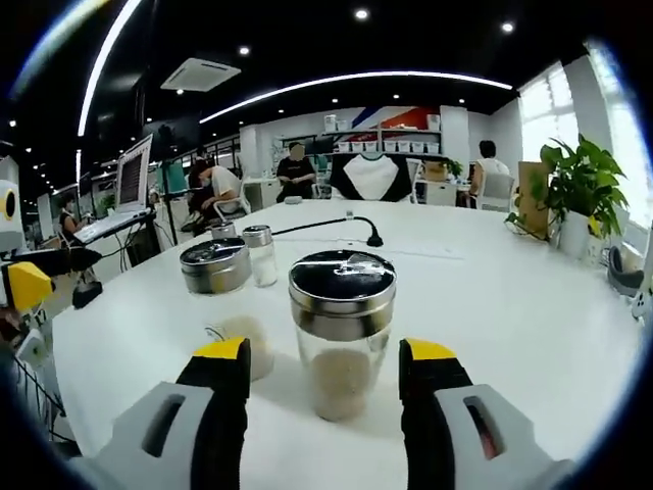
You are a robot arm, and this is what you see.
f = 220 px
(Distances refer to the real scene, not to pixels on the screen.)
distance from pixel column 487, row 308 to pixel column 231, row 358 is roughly 299 millimeters
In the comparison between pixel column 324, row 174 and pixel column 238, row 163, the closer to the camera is pixel column 324, row 174.
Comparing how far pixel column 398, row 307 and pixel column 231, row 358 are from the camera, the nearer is pixel column 231, row 358.
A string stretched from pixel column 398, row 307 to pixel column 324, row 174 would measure 4027 millimeters.
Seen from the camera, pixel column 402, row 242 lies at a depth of 462 millimeters.
